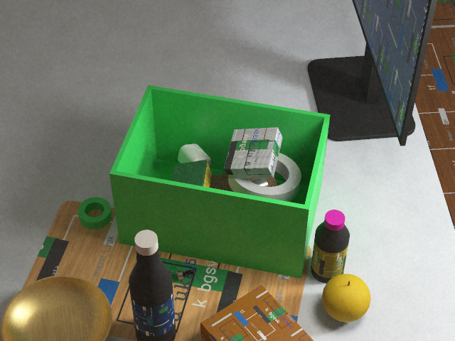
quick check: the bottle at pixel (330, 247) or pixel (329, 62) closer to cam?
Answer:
The bottle at pixel (330, 247).
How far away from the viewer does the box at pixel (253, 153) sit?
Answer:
1.38 m.
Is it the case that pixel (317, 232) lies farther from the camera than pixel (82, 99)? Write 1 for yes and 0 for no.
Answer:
0
